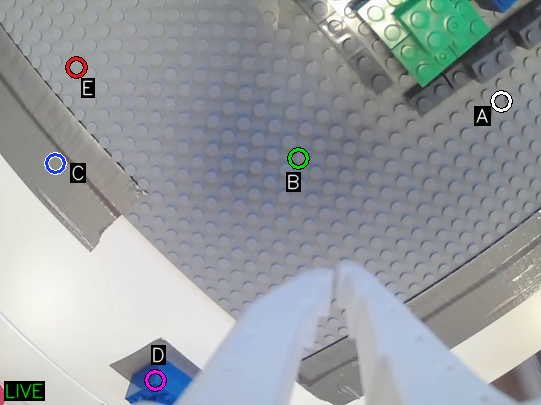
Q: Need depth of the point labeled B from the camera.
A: 17.7 cm
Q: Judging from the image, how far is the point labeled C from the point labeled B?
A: 10.8 cm
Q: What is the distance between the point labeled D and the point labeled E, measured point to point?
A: 15.9 cm
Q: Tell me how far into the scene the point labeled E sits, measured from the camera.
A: 15.8 cm
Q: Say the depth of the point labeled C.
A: 17.9 cm
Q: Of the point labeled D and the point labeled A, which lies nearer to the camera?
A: the point labeled A
